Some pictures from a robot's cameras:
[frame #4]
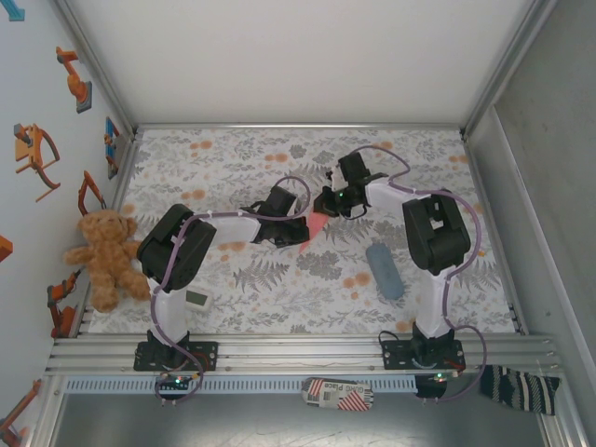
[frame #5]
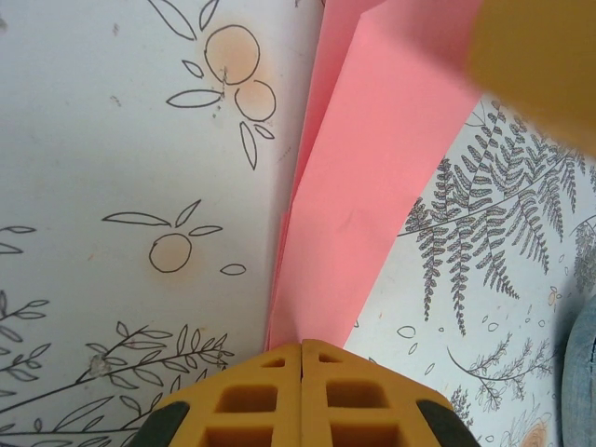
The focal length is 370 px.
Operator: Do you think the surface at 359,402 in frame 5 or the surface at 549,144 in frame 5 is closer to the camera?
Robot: the surface at 359,402 in frame 5
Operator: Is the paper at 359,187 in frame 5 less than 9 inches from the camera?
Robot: yep
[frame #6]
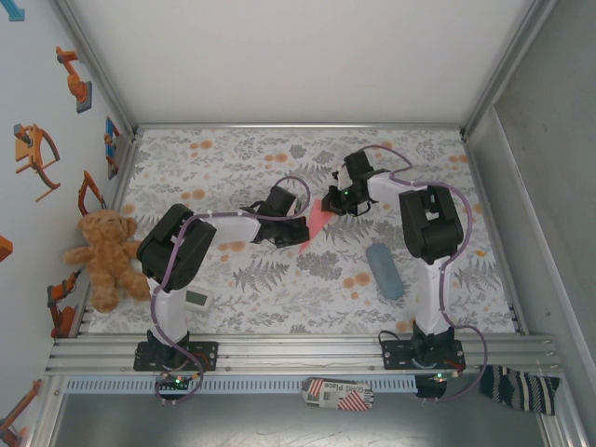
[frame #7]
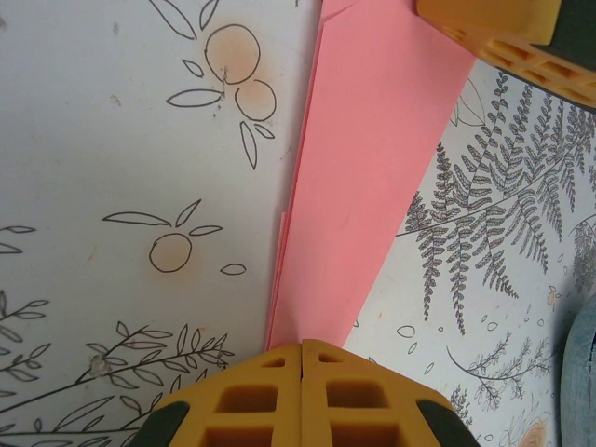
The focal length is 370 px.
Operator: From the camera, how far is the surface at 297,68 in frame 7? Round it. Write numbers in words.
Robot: three inches
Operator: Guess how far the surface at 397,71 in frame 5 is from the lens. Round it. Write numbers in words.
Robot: four inches
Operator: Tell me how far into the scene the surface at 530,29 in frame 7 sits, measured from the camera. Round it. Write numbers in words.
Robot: three inches
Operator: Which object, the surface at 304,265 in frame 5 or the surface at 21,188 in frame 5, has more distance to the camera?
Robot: the surface at 304,265 in frame 5
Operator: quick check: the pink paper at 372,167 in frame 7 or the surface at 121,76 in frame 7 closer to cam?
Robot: the surface at 121,76 in frame 7
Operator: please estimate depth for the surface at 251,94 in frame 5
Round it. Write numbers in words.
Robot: three inches
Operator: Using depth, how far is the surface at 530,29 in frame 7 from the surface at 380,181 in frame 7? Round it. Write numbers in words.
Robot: two inches
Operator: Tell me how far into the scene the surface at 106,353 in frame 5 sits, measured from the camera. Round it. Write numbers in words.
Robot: three inches
